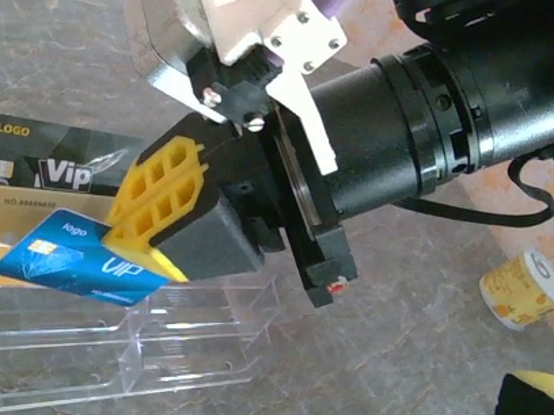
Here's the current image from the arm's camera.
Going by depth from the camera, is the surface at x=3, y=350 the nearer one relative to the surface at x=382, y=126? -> Nope.
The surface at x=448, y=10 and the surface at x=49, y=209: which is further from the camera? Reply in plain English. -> The surface at x=49, y=209 sits farther back.
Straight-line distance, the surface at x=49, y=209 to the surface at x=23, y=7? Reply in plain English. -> I get 307 mm.
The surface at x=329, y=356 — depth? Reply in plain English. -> The depth is 441 mm.
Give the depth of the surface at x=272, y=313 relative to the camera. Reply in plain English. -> 429 mm.
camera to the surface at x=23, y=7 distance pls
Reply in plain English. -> Roughly 471 mm.
